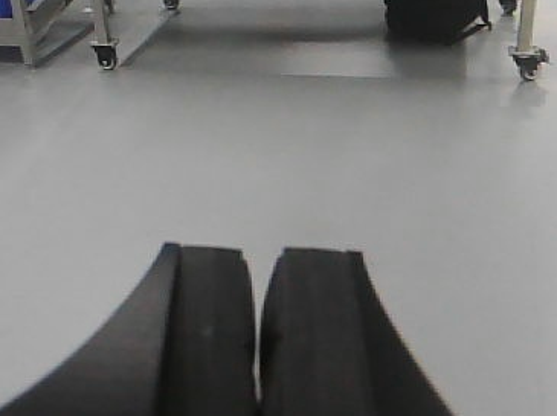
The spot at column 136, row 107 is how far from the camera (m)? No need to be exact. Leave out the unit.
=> 2.3
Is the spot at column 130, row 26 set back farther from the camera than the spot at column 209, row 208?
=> Yes
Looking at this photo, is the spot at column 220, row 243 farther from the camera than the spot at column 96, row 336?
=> Yes
